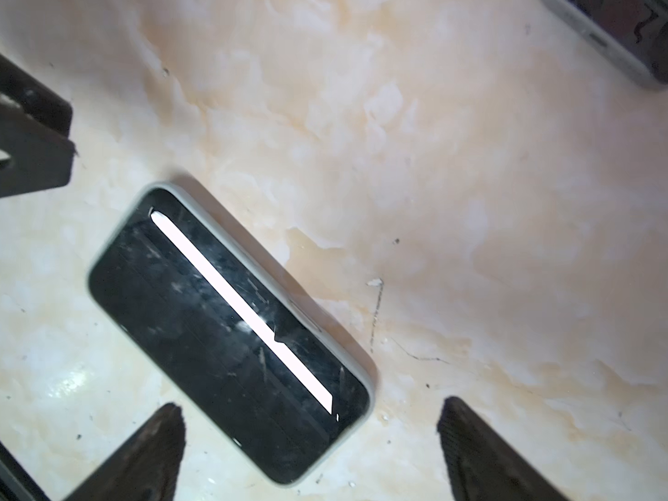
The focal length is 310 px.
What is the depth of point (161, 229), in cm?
15.3
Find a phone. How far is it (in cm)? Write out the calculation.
Position in the image: (278, 385)
Opposite edges: (118, 227), (336, 444)
Size in pixels = sqrt((336 - 118)^2 + (444 - 227)^2) = 308 px
Actual size: about 14.9 cm
Distance from the camera = focal length * actual size / size in pixels = 310 * 14.9 / 308 = 15.0 cm
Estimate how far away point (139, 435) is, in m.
0.078
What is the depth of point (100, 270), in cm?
15.9
